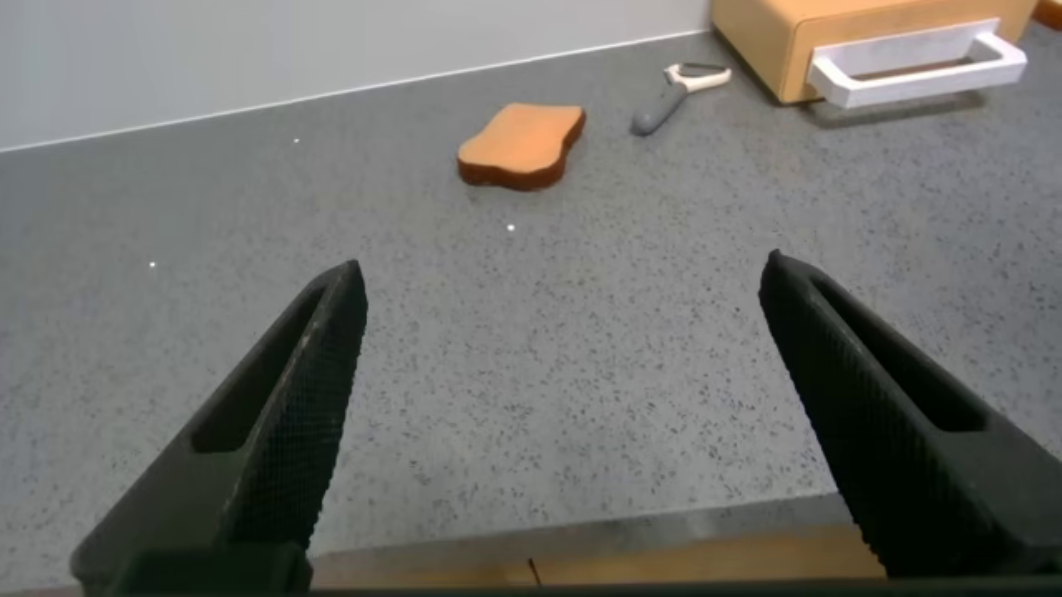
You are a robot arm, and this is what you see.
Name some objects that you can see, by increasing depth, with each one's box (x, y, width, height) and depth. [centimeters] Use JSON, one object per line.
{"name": "toy bread slice", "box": [458, 103, 128, 88], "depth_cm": 46.7}
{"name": "grey vegetable peeler", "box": [631, 63, 101, 73], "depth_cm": 53.1}

